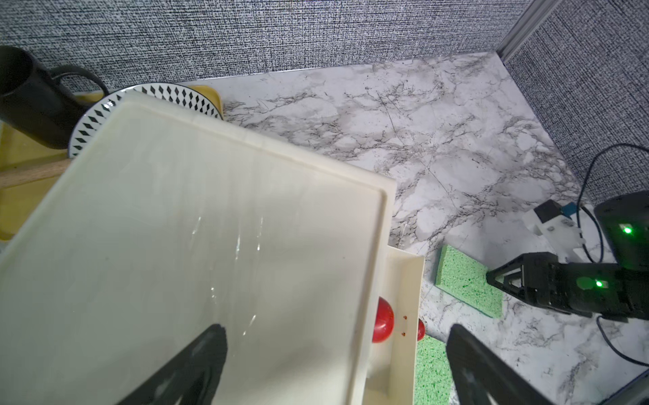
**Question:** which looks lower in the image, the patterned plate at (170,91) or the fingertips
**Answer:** The fingertips

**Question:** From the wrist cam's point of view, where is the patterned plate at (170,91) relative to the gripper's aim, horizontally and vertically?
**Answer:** Left by 26.0 cm and up by 7.8 cm

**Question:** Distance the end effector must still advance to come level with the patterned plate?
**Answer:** Around 34.2 cm

